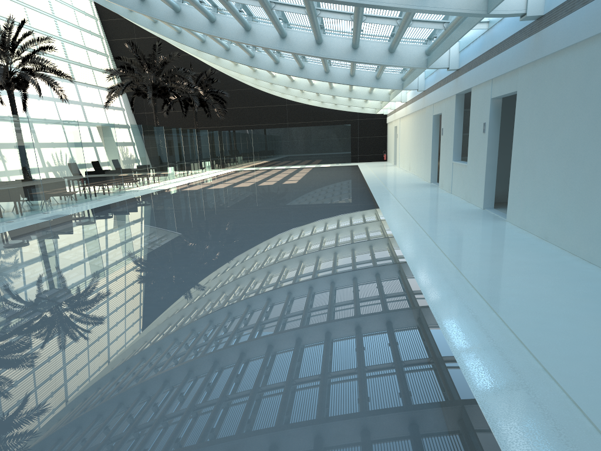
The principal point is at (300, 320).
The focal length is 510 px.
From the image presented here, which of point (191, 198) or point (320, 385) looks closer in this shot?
point (320, 385)

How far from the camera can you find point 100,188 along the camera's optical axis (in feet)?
60.6

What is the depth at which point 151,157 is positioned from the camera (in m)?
23.4

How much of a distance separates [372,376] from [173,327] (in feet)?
7.08

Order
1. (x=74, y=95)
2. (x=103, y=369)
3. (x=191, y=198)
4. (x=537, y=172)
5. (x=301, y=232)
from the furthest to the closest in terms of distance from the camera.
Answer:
1. (x=74, y=95)
2. (x=191, y=198)
3. (x=301, y=232)
4. (x=537, y=172)
5. (x=103, y=369)

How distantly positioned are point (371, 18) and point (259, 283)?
7.52 meters

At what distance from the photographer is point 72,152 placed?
655 inches

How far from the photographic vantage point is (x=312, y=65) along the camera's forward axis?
19152 mm

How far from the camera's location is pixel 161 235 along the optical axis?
10287 mm

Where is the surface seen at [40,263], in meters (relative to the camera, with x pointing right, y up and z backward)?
(-4.12, 0.90, -8.12)

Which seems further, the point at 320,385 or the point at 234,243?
the point at 234,243

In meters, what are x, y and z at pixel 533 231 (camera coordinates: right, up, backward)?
(3.77, 1.45, -8.29)

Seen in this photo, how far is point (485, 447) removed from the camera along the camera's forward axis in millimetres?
2794

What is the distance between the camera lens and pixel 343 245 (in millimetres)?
8366

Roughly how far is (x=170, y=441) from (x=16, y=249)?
819cm

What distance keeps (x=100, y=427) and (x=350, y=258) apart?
16.3 feet

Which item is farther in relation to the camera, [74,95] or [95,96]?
[95,96]

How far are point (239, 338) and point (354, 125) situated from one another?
35.9m

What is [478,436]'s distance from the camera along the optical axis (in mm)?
2901

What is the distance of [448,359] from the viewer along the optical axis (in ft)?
12.9

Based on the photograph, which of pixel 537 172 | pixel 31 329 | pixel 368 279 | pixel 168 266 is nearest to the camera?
pixel 31 329

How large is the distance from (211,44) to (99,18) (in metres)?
22.9

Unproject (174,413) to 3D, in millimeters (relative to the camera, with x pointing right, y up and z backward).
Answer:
(-816, -602, -3315)
